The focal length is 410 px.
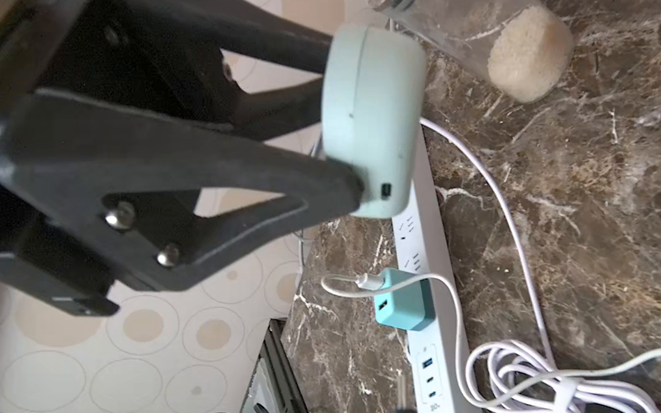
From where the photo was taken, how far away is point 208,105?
0.168 m

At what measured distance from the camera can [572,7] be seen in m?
0.322

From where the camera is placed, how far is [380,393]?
16.56 inches

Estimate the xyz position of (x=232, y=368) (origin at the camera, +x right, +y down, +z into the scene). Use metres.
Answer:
(-0.182, 0.295, 0.816)

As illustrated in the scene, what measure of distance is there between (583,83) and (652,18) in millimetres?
54

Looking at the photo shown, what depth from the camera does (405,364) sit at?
39.6 cm

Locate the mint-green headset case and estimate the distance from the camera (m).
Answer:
[379, 88], 0.107 m

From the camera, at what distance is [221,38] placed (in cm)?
14.1

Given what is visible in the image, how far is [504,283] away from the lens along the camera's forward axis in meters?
0.306

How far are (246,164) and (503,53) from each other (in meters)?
0.259

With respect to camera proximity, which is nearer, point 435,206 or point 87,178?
point 87,178

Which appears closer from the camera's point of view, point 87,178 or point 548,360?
point 87,178

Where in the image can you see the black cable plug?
[401, 402]

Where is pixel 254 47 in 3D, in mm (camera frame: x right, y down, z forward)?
(-22, -46, 141)

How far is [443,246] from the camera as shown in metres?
0.380

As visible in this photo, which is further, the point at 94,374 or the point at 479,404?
the point at 94,374

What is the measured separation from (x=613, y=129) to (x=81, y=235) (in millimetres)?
296

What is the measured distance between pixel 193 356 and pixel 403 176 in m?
0.772

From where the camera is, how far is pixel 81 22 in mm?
133
